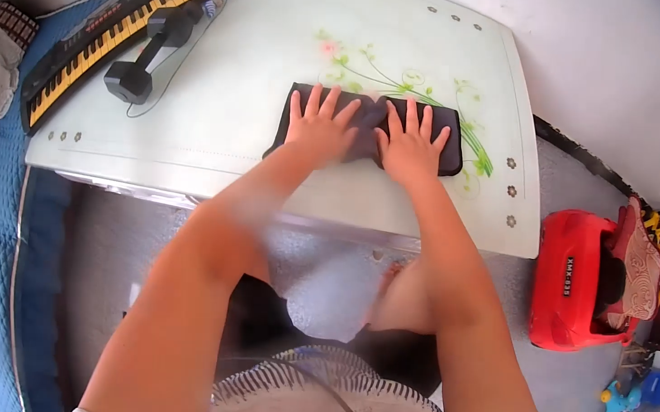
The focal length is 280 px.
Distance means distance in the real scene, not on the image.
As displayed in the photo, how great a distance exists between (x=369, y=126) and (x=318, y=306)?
24.92 inches

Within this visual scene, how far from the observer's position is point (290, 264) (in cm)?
88.7

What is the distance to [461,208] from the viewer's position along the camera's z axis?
475mm

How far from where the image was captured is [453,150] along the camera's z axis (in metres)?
0.482

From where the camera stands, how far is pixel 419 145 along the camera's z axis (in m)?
0.447

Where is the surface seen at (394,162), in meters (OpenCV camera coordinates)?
(0.106, -0.072, 0.444)

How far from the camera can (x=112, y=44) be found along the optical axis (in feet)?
1.464

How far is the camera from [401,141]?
449mm

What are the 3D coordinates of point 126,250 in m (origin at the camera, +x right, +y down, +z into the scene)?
(-0.803, 0.168, 0.877)

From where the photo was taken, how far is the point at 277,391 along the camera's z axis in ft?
0.726

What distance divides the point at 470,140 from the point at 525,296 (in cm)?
82.5

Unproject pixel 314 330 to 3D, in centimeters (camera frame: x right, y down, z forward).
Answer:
(-4.9, 41.4, 85.9)

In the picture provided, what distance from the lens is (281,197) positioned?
15.10 inches

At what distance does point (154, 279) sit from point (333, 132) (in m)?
0.343

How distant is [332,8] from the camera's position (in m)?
0.555
